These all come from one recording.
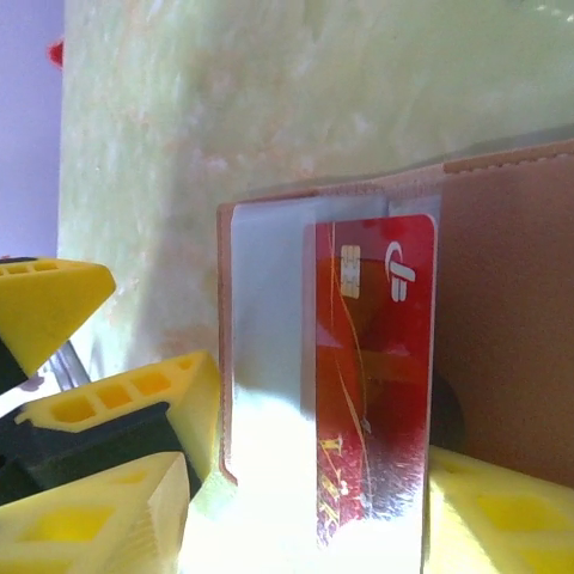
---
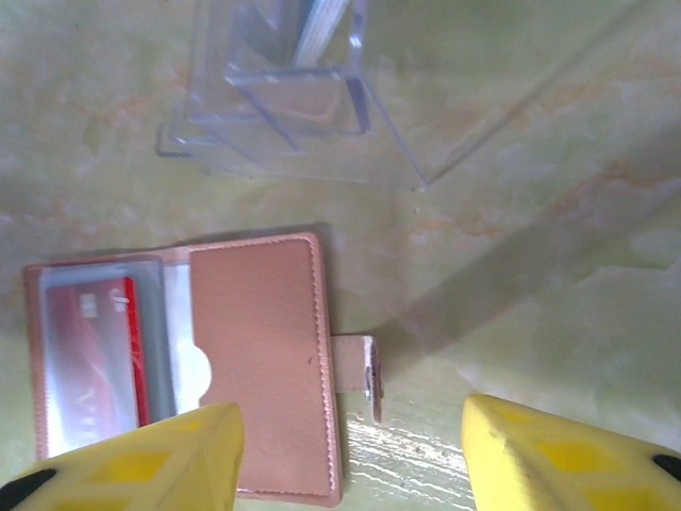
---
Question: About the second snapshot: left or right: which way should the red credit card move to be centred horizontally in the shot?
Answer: Right

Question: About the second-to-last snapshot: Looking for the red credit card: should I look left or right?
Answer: Right

